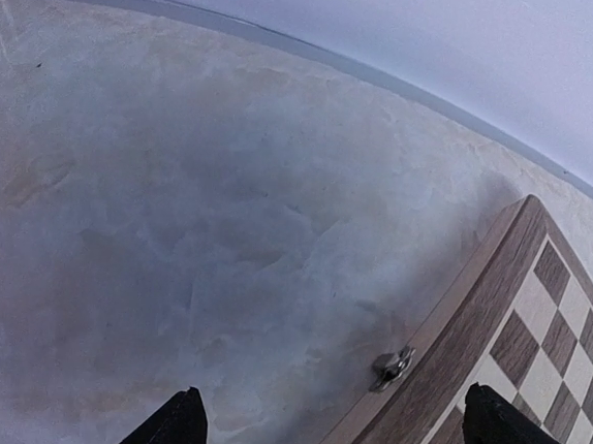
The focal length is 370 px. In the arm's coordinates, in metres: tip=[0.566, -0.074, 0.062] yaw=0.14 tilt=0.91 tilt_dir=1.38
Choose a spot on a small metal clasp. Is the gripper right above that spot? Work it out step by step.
Small metal clasp: pixel (391, 367)
Going straight down, the gripper lands at: (284, 399)
Offset right in the image ~ 0.041 m
Offset up in the image ~ 0.012 m
Image right, in the arm's axes = (cos(yaw), sin(yaw)) = (cos(0.14), sin(0.14)) = (0.990, 0.140)
Image up, in the arm's axes = (-sin(yaw), cos(yaw)) = (-0.140, 0.990)
Move = offset right * image right + offset up * image up = 0.041 * (0.990, 0.140) + 0.012 * (-0.140, 0.990) = (0.039, 0.018) m
Target = tip + move = (0.566, -0.074) + (0.039, 0.018) = (0.605, -0.056) m
Length of the move = sqrt(0.039**2 + 0.018**2) = 0.043 m
Lined up (within 0.02 m)? 0.043 >= 0.02, so no
